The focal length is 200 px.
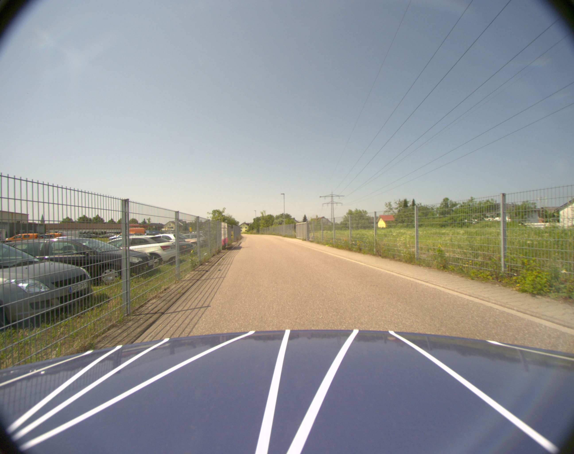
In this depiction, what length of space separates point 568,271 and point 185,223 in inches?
399

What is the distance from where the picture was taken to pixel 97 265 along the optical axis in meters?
2.98

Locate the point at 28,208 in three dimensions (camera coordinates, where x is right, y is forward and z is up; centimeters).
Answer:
(-266, 206, 21)

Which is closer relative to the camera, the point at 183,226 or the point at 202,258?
the point at 183,226

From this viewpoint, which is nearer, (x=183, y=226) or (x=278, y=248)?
(x=183, y=226)

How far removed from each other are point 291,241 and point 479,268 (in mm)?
18476

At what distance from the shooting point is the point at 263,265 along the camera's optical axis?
8.98m

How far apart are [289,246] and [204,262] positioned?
28.9ft

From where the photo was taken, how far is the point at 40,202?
2.29 meters

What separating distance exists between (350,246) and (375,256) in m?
2.58

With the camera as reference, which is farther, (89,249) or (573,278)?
(573,278)

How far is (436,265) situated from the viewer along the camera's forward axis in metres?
6.31

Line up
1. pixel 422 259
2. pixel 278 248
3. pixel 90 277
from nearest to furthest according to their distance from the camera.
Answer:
pixel 90 277
pixel 422 259
pixel 278 248

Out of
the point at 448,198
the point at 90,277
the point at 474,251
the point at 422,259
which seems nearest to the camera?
the point at 90,277

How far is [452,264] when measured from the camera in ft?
21.0

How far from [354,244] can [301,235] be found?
14221 millimetres

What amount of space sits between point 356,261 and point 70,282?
863cm

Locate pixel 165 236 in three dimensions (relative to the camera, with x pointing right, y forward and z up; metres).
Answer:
(-3.21, 5.27, -0.19)

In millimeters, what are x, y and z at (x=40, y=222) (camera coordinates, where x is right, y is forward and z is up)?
(-2716, 2209, 75)

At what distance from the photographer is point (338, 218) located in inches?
534

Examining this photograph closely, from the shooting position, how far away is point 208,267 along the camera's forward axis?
8943 mm

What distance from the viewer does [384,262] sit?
330 inches

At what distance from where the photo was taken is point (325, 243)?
52.1ft
